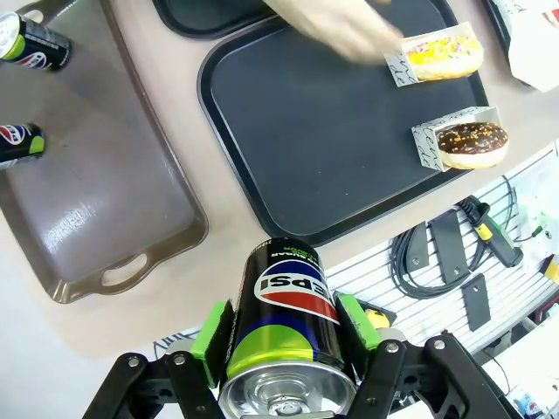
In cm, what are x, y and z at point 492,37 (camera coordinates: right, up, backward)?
(30.3, 25.2, -32.8)

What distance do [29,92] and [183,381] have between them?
437 millimetres

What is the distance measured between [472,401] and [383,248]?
513 millimetres

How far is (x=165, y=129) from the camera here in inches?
13.54

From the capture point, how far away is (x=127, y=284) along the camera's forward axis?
1.204 ft

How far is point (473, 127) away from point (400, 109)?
9.3 cm

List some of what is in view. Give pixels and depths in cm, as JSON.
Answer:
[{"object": "can", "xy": [288, 301], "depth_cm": 13.0}]

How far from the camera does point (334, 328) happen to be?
0.401ft

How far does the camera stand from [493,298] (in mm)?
629

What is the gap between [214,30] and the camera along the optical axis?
12.36 inches

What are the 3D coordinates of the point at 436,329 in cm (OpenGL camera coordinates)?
(36.1, -26.8, -63.7)

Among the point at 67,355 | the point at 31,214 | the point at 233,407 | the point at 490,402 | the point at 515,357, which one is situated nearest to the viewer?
the point at 490,402

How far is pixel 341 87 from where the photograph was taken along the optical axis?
0.34 m

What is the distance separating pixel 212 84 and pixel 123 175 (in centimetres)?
15.4

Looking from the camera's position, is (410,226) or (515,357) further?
(515,357)

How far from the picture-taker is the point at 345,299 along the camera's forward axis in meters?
0.14

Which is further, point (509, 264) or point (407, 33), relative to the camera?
point (509, 264)

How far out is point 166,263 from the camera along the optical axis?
1.278 ft
